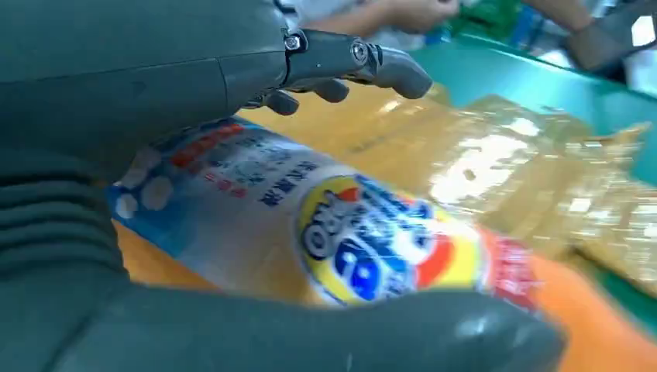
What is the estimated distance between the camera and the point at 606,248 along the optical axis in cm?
16.9

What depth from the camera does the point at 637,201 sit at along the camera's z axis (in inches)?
7.71

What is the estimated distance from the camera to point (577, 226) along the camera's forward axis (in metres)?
0.18
